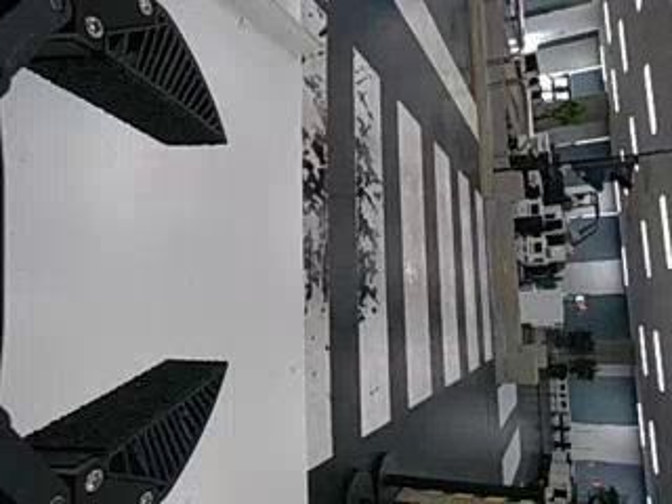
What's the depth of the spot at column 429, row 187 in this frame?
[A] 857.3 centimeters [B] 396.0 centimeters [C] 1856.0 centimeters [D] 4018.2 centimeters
B
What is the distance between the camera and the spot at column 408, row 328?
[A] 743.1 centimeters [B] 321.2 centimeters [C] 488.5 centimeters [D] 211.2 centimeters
B
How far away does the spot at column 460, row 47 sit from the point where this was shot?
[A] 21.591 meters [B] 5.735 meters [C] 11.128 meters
B
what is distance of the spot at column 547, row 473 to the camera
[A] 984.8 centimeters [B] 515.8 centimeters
A
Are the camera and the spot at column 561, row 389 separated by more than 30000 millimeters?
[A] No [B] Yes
A
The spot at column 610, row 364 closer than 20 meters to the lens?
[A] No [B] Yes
B
